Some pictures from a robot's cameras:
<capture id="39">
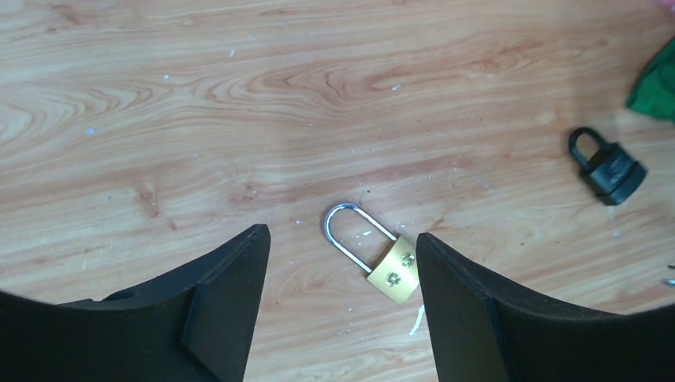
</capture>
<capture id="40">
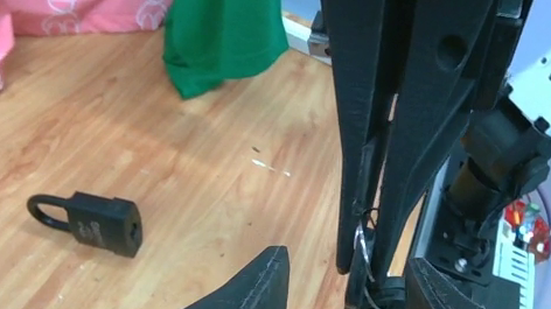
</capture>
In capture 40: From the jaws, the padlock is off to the left as seen in the photo.
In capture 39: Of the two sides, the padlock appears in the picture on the right.
